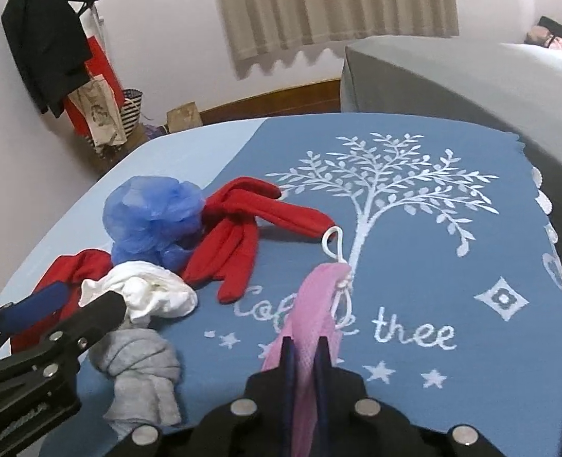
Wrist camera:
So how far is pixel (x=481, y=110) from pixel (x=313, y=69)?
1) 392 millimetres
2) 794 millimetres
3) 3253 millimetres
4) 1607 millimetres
4) 1607 millimetres
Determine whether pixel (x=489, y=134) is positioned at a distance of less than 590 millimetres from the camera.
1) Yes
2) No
1) Yes
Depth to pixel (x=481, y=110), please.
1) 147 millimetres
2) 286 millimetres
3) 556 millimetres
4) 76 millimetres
3) 556 millimetres
